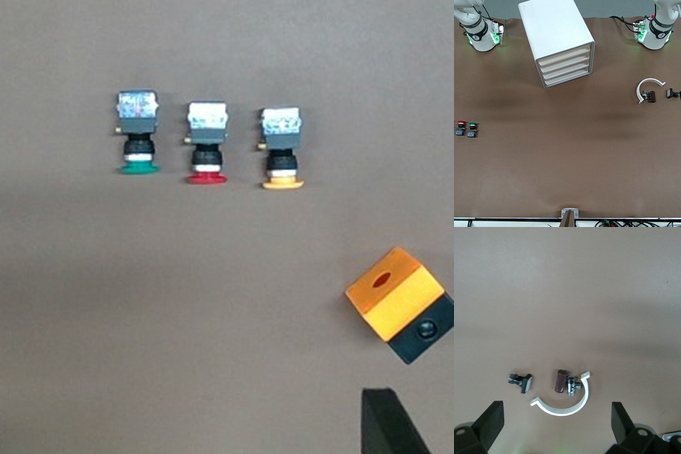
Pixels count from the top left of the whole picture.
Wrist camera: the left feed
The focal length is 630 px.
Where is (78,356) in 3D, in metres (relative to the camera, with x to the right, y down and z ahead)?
(-0.152, 0.132, 0.658)

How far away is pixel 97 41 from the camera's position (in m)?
0.590

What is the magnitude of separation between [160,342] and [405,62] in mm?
372

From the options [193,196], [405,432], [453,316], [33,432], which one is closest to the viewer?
[405,432]

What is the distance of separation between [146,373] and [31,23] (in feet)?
1.206

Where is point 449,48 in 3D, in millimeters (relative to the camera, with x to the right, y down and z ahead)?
(218, -175, 606)

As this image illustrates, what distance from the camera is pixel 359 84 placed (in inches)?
24.05

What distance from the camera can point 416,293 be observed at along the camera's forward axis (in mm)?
580

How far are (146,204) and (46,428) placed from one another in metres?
0.260

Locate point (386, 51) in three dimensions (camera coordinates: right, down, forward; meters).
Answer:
(0.155, -0.171, 0.605)

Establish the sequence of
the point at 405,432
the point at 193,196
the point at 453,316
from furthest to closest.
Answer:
the point at 193,196 → the point at 453,316 → the point at 405,432

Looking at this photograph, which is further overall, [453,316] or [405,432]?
[453,316]

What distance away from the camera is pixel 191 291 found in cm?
65.0

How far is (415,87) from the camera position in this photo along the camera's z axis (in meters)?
0.614

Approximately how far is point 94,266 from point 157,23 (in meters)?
0.248

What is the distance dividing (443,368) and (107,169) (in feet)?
1.334

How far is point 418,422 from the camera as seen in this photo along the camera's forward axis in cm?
69.4

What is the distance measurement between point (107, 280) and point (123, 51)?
228mm

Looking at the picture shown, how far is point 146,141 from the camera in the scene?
596mm

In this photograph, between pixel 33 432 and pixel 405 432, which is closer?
pixel 405 432

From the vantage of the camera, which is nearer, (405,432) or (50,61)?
(405,432)

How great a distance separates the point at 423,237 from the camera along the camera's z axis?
0.648 metres

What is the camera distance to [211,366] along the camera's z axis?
0.669 meters
